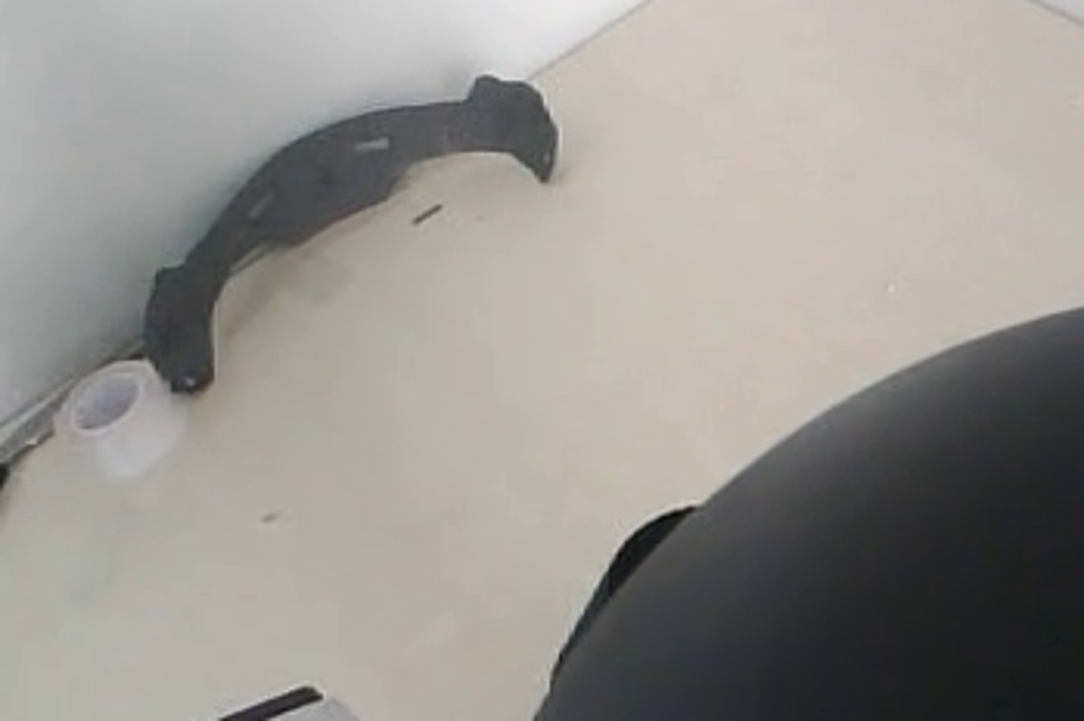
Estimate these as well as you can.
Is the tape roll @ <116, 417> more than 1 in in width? Yes
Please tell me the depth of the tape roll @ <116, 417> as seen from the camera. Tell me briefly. From the lens, the tape roll @ <116, 417> is about 78.0 cm away.
